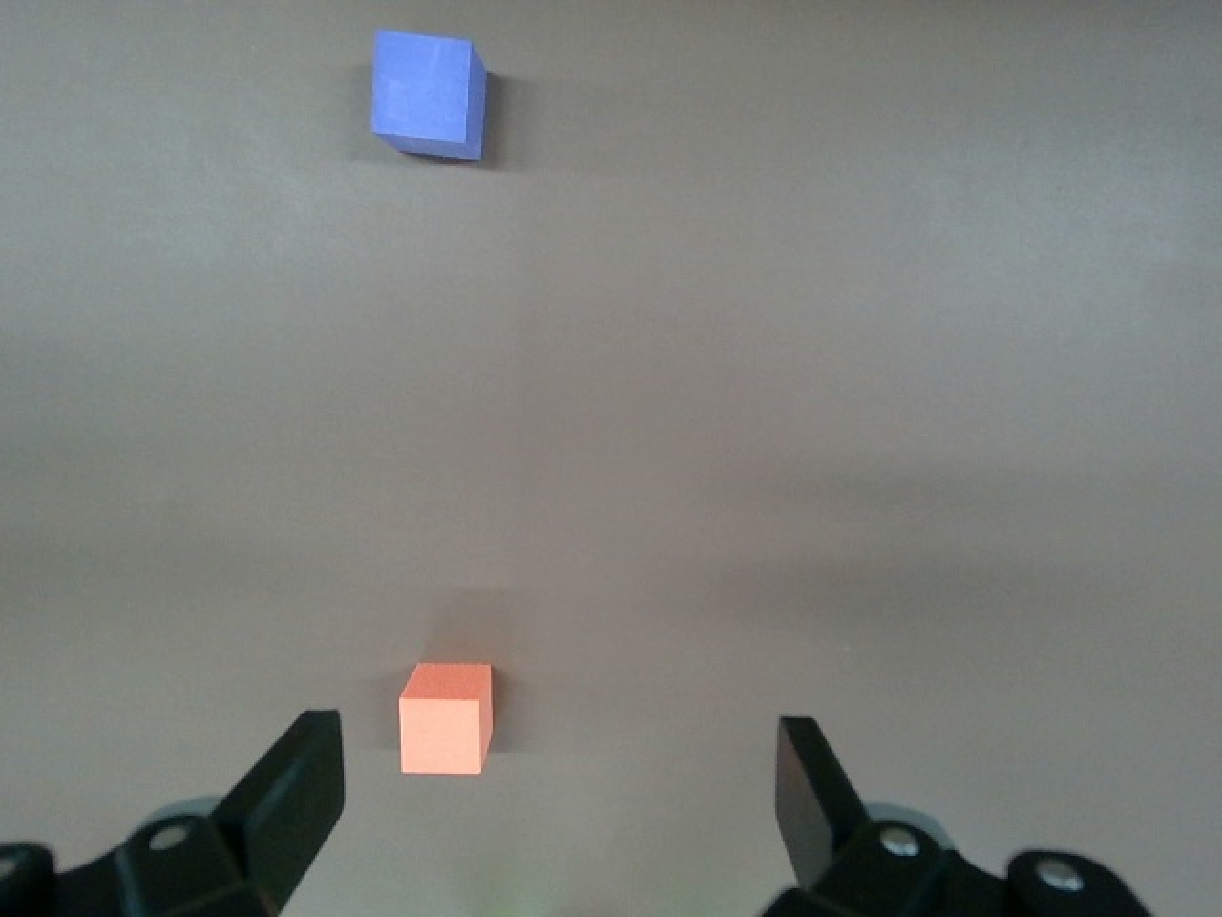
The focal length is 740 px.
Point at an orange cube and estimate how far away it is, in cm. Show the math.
Position in the image: (445, 717)
Edges: (445, 663), (445, 774)
Size in pixels = 774 - 663 = 111 px
Physical size ≈ 8.4 cm
Distance from the camera = focal length · physical size / size in pixels = 740 · 8.4 / 111 = 56.0 cm
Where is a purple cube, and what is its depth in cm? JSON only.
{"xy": [426, 94], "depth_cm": 46.1}
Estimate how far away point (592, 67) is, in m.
0.513
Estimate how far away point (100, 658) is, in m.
0.600
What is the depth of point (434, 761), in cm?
56.0
